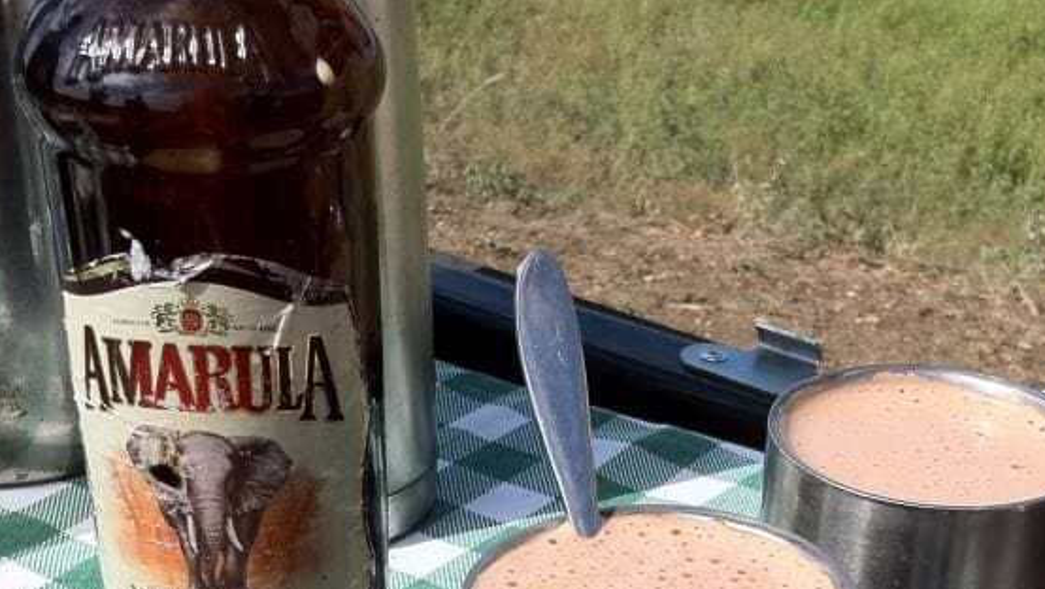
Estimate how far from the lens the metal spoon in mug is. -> 51.8 centimeters
